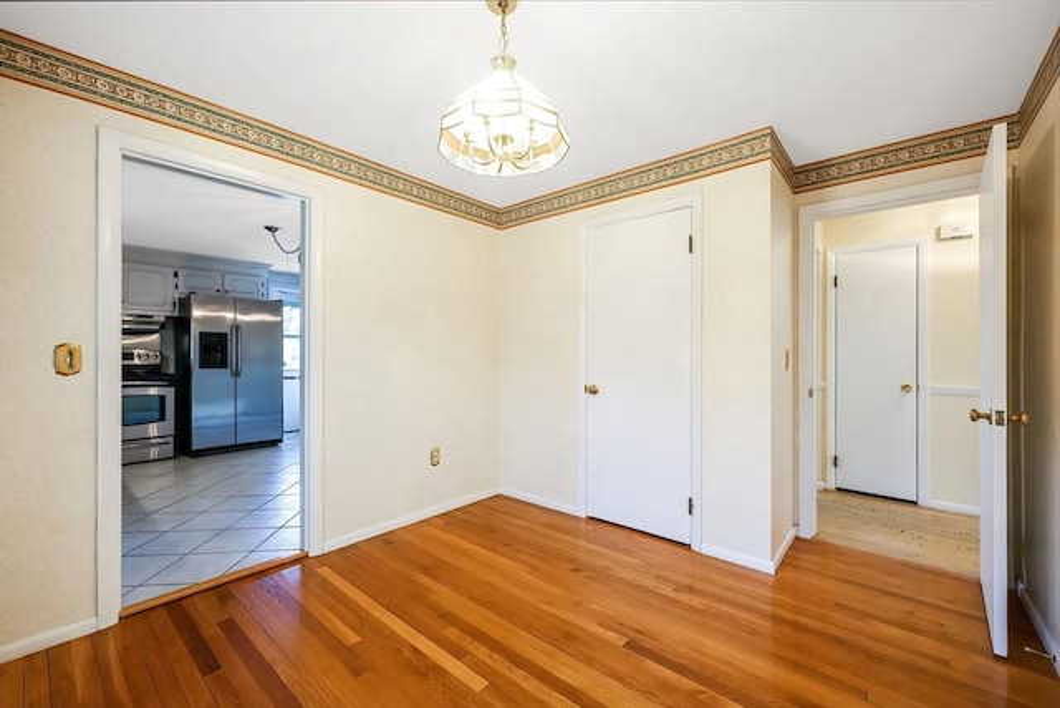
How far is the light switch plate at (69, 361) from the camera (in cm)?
181.2
